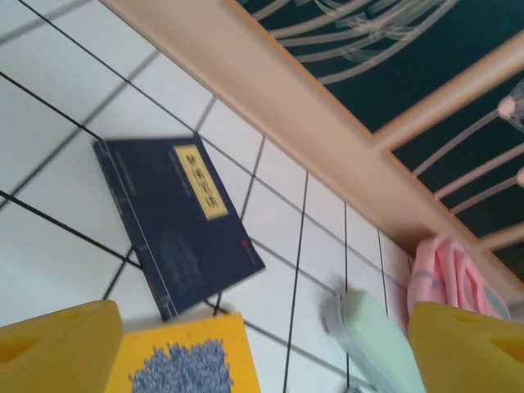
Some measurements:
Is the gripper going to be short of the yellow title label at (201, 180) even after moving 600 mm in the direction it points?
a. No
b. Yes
a. No
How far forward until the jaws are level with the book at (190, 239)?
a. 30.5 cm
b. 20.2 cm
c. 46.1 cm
b. 20.2 cm
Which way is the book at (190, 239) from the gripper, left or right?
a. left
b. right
a. left
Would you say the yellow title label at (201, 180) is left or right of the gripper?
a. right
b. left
b. left
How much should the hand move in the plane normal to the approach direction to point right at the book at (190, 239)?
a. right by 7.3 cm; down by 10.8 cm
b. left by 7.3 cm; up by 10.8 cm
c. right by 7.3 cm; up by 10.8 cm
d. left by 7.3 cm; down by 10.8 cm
d. left by 7.3 cm; down by 10.8 cm
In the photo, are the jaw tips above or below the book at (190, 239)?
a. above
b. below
b. below
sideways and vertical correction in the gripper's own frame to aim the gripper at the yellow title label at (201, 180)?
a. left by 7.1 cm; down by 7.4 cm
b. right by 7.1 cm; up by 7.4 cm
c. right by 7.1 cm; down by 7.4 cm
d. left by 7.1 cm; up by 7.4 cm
a. left by 7.1 cm; down by 7.4 cm
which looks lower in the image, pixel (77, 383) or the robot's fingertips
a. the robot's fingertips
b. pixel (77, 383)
b. pixel (77, 383)
